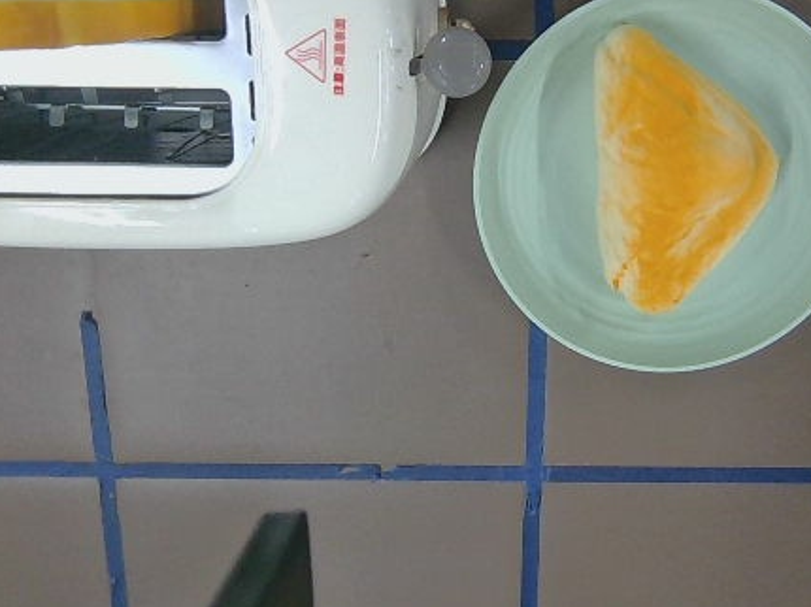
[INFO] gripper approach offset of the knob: 15.7 cm
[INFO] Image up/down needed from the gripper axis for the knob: up
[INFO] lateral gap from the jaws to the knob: 2.9 cm to the left
